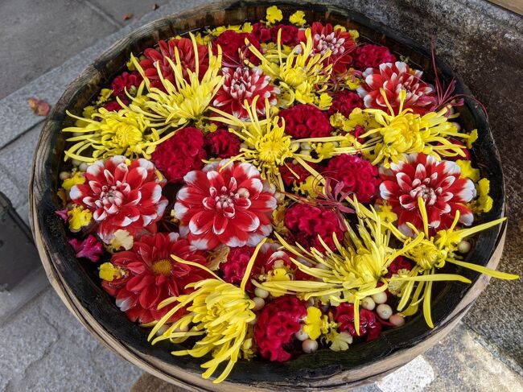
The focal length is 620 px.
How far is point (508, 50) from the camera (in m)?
0.69
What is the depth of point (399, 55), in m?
0.75
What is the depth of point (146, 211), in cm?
61.9
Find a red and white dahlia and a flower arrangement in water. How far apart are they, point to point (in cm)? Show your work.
Red and white dahlia: at (153, 274), depth ≈ 59.2 cm
Flower arrangement in water: at (273, 189), depth ≈ 63.7 cm
Offset across the image ≈ 14.1 cm
Depth offset = 63.7 - 59.2 = 4.5 cm
Distance = √(offset across the image² + depth offset²) = √(14.1² + 4.5²) = 14.8 cm
